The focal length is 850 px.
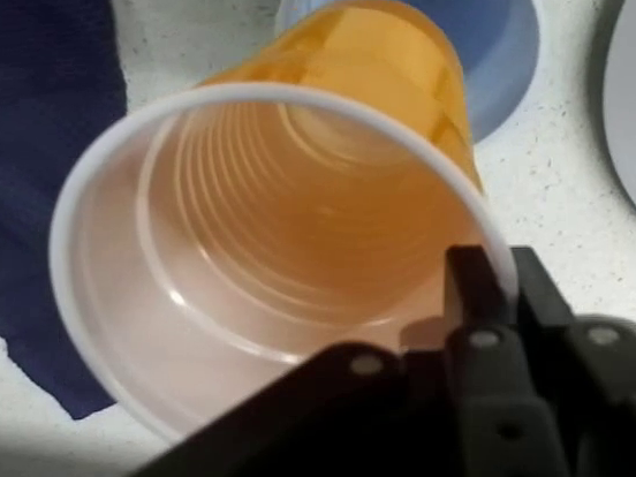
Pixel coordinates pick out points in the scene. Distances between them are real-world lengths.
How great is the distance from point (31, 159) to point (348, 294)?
26.9 centimetres

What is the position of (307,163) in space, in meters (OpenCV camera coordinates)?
(-0.003, -0.022, 0.245)

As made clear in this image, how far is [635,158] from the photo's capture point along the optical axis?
0.43 m

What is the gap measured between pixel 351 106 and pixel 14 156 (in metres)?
0.33

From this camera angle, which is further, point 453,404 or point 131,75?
point 131,75

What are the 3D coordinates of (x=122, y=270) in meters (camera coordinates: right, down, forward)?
(-0.044, 0.007, 0.190)

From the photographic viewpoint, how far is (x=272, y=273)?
22.0 cm

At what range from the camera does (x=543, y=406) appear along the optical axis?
10.3cm

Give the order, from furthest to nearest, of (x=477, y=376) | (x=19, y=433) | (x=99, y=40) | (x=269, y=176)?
(x=19, y=433) → (x=99, y=40) → (x=269, y=176) → (x=477, y=376)

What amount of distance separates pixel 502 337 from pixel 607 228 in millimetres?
362

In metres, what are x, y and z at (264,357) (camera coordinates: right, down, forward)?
(-0.013, 0.029, 0.206)

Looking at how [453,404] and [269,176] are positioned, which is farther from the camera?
[269,176]

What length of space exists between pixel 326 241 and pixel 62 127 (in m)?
0.25

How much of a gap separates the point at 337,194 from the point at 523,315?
0.10 metres

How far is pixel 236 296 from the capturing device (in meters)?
0.21

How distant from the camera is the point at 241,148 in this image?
23.8cm

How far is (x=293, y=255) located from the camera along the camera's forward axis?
0.23m

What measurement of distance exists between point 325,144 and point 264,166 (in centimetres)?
2.1

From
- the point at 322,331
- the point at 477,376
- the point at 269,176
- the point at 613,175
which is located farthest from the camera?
the point at 613,175

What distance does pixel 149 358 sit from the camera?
185mm

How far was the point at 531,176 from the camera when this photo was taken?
45.0 cm

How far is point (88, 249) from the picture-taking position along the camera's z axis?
0.18m
